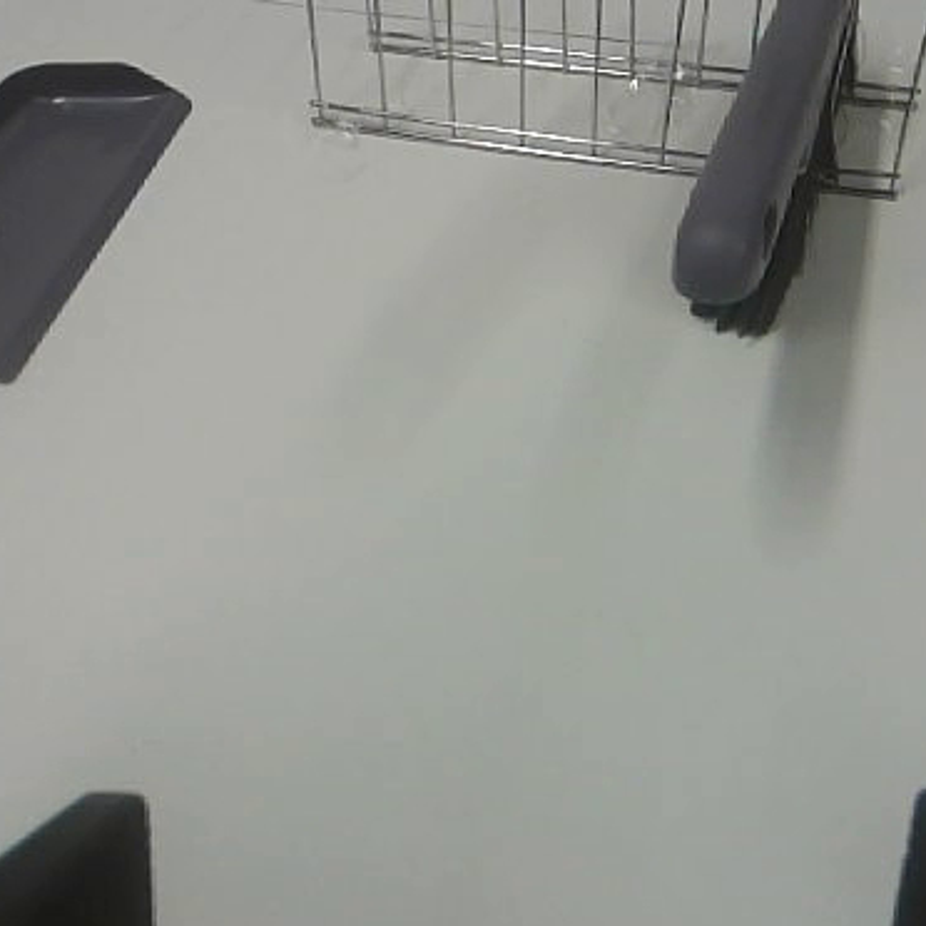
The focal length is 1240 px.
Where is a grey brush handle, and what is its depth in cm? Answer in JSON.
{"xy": [762, 148], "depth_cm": 40.5}
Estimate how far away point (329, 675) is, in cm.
42.4
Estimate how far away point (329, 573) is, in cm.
45.3
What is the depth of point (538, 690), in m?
0.419
